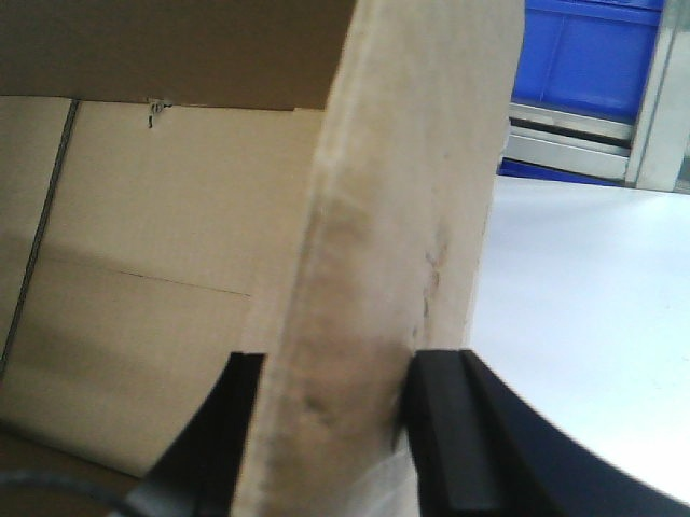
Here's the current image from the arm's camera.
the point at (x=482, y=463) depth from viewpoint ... 3.1 in
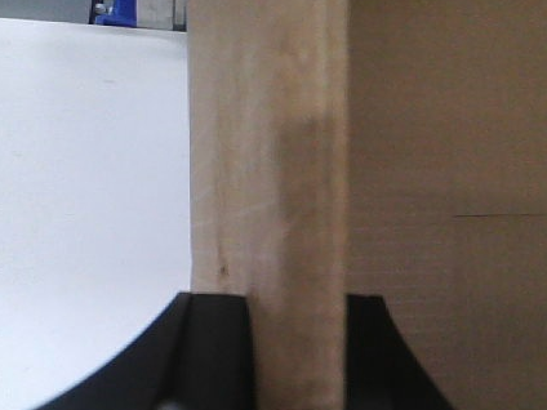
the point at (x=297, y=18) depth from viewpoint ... 3.2 in
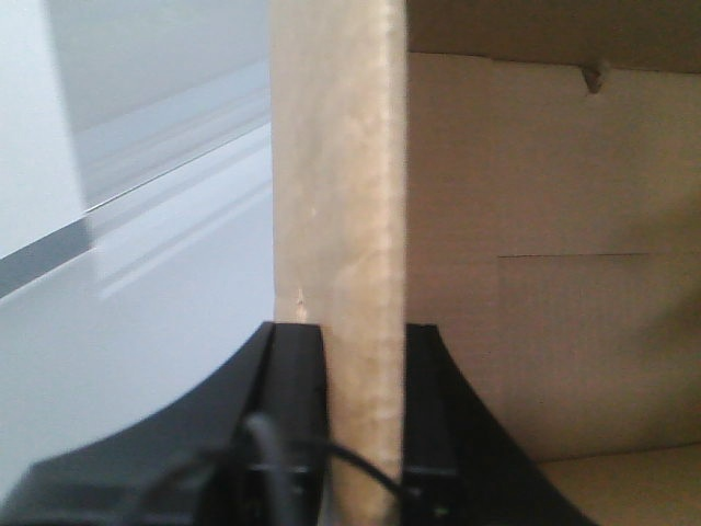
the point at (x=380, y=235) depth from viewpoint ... 3.3 in
